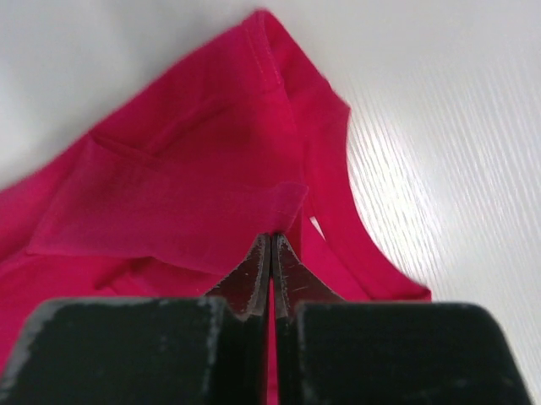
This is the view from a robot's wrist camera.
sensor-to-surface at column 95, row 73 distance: 239 mm
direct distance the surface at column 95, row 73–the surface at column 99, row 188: 84 mm
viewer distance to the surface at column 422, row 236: 246 mm
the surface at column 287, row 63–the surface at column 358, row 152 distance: 80 mm
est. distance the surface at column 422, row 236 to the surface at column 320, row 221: 76 mm
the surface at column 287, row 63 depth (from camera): 235 mm
